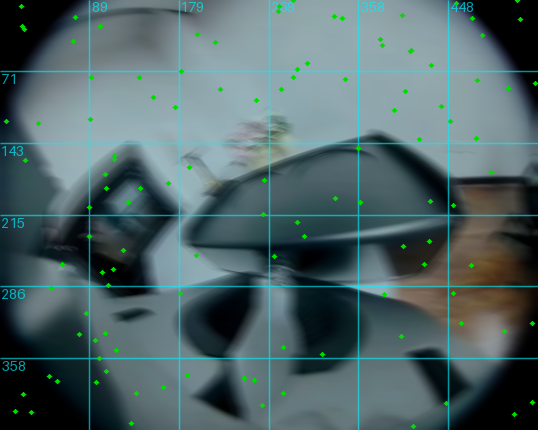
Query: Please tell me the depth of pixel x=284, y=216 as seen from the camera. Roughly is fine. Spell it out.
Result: Eleven centimetres
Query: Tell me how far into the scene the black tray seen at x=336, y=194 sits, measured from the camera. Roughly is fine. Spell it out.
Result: Ten centimetres
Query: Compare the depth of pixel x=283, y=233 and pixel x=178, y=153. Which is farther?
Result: Pixel x=178, y=153
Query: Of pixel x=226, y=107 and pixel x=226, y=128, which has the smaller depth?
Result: Pixel x=226, y=107
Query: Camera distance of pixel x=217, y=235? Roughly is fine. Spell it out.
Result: Thirteen centimetres
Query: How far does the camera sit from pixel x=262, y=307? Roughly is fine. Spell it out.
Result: Eleven centimetres
